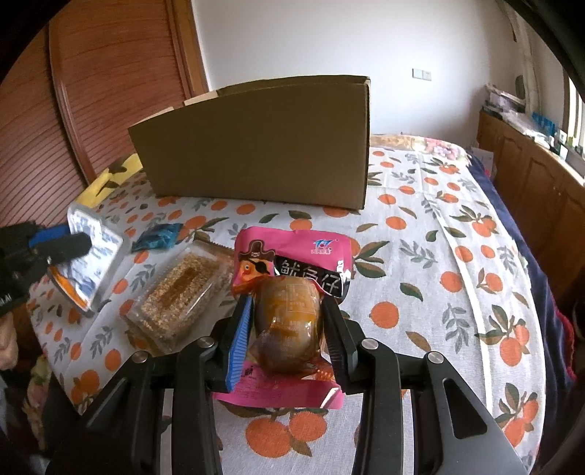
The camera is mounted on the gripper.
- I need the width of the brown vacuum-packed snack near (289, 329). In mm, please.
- Probably around 33 mm.
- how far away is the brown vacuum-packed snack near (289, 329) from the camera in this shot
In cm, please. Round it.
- Roughly 9 cm.
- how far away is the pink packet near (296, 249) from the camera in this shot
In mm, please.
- The depth is 134 mm.
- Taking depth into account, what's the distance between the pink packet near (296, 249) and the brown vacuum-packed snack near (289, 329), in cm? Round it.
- About 5 cm.
